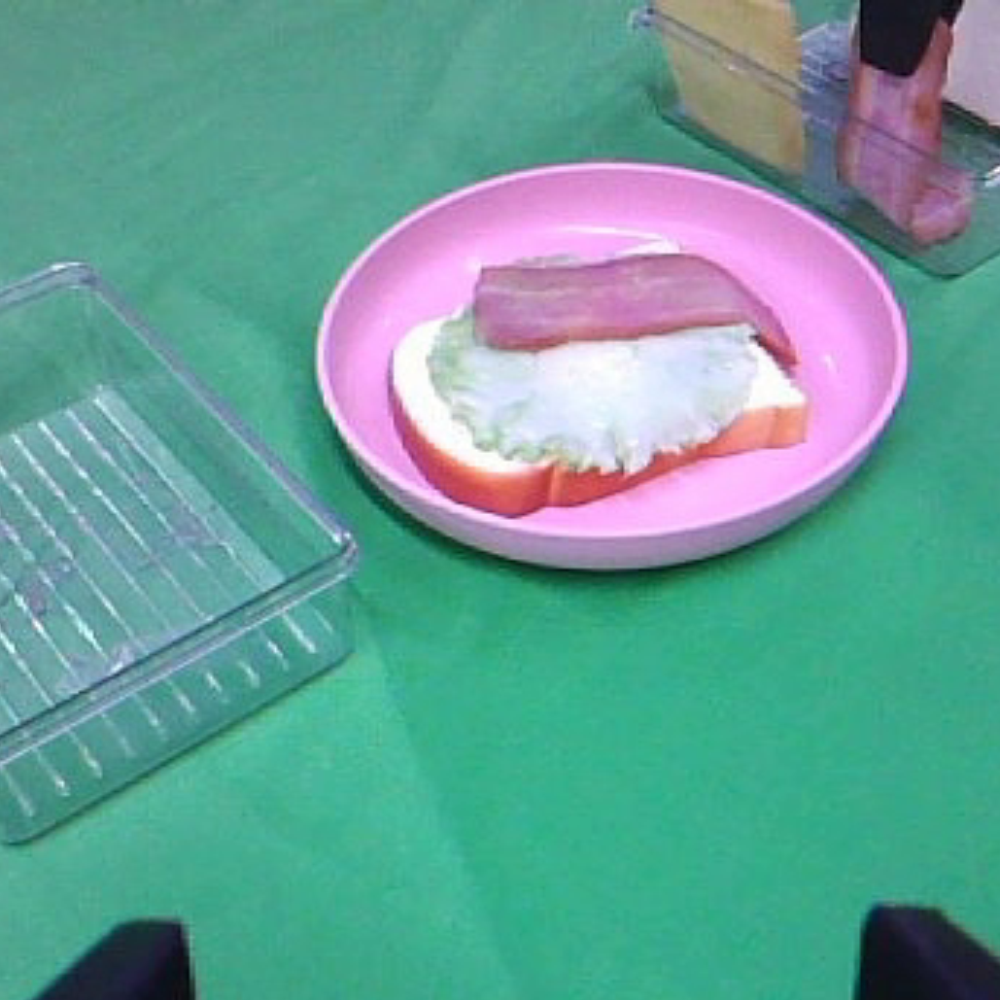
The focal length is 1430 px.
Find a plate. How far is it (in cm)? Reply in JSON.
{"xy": [602, 205], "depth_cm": 58.5}
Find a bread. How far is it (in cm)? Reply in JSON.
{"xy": [479, 479], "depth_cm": 48.9}
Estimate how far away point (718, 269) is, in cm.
54.0
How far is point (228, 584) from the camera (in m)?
0.485
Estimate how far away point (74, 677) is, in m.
0.461
